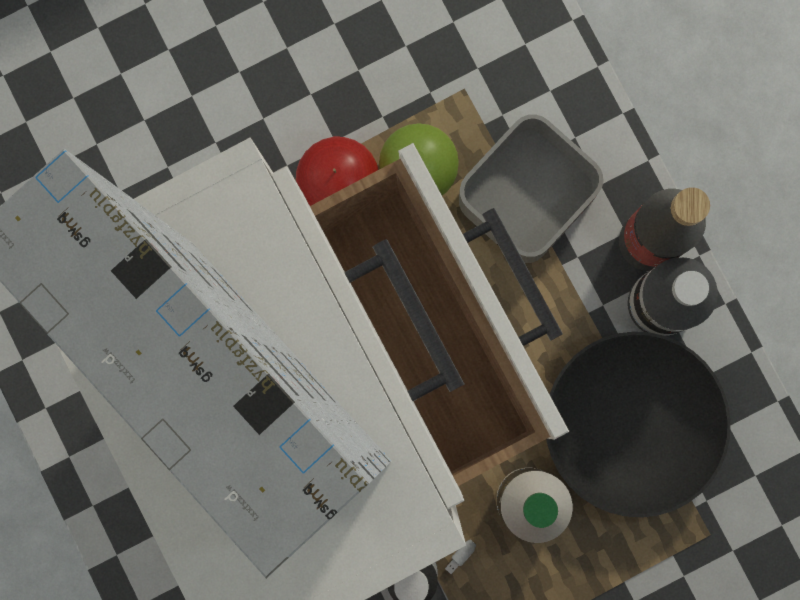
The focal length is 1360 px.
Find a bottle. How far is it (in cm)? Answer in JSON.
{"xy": [673, 297], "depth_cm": 121.8}
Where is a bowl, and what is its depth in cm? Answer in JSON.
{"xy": [639, 424], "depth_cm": 134.6}
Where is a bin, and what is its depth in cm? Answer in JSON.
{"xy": [532, 185], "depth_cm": 137.0}
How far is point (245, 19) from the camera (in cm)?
139.8
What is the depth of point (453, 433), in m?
1.08
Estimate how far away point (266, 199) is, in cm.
83.6
